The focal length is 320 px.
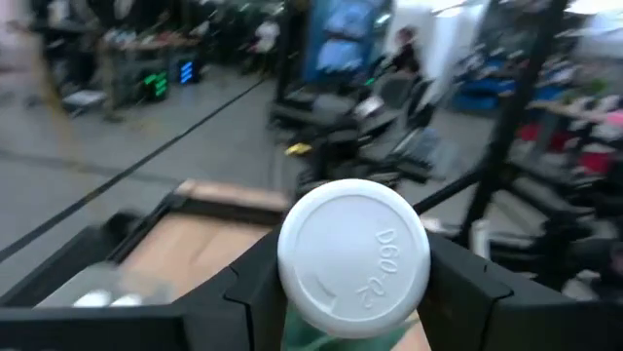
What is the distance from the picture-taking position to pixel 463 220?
0.745 meters

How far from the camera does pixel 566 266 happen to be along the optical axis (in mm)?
780

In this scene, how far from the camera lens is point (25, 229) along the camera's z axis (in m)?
1.780

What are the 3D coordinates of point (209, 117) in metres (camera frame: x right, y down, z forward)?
(-1.452, -0.853, 4.384)

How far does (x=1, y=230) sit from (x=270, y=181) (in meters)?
1.796

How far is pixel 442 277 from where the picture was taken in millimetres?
76

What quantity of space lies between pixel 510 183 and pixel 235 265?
3.042 ft

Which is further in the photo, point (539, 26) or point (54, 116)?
point (54, 116)

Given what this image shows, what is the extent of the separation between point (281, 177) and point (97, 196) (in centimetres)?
147.5

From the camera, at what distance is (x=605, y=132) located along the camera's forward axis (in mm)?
3398

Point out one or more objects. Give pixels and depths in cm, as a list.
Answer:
- round cap (352, 257): 8.0 cm

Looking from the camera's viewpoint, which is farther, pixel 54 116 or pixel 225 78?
pixel 225 78

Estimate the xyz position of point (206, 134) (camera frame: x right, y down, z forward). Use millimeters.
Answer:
(-1278, -533, 3756)

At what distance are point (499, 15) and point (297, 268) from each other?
5.724m

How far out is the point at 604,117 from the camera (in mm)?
3401

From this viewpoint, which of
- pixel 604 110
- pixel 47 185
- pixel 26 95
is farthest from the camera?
pixel 26 95

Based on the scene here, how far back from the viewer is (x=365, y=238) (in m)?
0.081

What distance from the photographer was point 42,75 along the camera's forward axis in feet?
12.200
